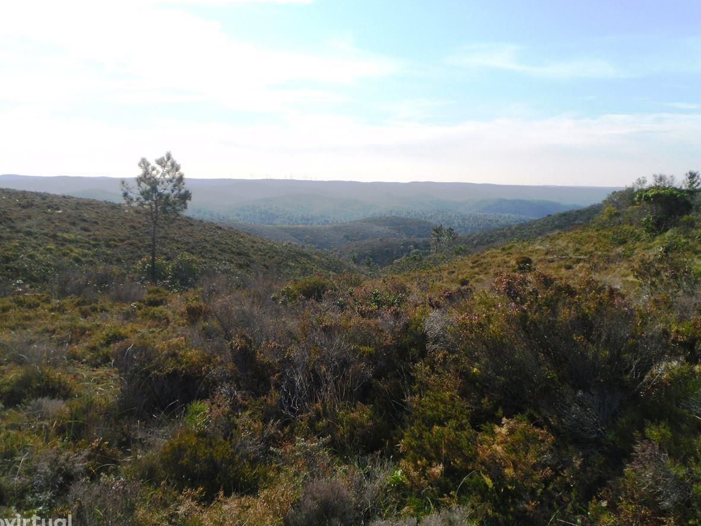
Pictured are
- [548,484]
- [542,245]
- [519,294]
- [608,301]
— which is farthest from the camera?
[542,245]

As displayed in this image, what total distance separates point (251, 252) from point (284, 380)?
2591 centimetres

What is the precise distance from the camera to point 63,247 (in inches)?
755

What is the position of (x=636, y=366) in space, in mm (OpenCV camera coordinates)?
(2293, 827, 3255)

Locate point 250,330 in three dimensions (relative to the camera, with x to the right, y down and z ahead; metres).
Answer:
(-1.36, 0.91, 5.34)

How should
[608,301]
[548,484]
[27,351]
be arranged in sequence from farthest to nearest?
[27,351] > [608,301] > [548,484]

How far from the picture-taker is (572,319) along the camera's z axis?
3506mm

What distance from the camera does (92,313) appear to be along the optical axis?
9.34 meters

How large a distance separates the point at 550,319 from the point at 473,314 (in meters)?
0.83

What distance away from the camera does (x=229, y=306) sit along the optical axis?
6284 mm

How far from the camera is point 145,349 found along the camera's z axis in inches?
184

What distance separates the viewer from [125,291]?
1186 cm

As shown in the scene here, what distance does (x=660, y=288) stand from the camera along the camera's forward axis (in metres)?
6.24

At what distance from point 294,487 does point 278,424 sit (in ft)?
3.27

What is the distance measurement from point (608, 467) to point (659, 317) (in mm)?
2408

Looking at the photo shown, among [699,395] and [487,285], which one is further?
[487,285]

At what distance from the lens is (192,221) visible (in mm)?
35362

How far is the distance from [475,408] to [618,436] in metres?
1.01

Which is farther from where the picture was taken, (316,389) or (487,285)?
(487,285)

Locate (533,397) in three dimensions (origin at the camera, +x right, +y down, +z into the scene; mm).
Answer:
(1482, 1089, 3267)

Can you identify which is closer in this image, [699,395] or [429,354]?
[699,395]

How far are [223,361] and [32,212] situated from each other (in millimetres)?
27403

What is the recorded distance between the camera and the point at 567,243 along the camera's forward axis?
16538 mm
